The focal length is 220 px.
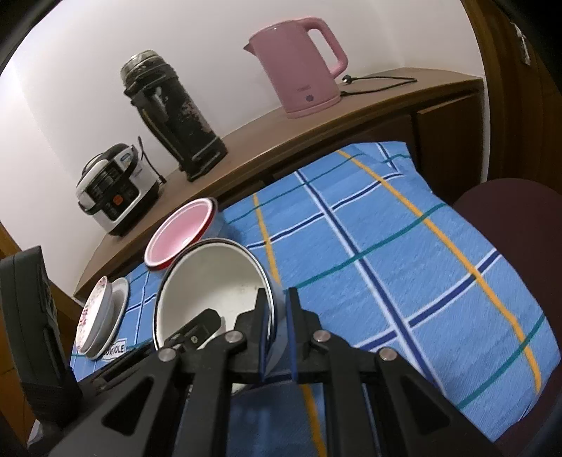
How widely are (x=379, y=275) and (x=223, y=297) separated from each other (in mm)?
131

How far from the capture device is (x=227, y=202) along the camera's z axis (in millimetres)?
393

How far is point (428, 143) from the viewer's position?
355 mm

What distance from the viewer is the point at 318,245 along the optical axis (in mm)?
221

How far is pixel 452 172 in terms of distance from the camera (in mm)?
409

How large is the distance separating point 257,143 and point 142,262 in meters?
0.351

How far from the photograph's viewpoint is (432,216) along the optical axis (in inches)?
6.73

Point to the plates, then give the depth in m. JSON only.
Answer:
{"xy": [102, 313], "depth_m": 0.269}

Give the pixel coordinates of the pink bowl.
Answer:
(183, 239)

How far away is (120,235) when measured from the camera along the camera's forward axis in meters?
0.488

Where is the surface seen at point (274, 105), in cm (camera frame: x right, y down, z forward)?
(0.2, -45.9, 63.0)

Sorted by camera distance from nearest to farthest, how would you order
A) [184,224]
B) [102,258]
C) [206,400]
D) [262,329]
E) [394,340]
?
1. [206,400]
2. [262,329]
3. [394,340]
4. [184,224]
5. [102,258]

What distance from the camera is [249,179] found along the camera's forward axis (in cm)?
37.7

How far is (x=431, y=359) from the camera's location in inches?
3.89

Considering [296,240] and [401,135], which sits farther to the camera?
[401,135]

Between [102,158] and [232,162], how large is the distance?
0.333 meters

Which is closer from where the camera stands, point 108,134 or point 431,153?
point 431,153

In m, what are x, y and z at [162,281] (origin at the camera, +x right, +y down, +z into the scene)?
(-0.088, 0.033, 0.152)

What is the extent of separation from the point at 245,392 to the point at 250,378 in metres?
0.111
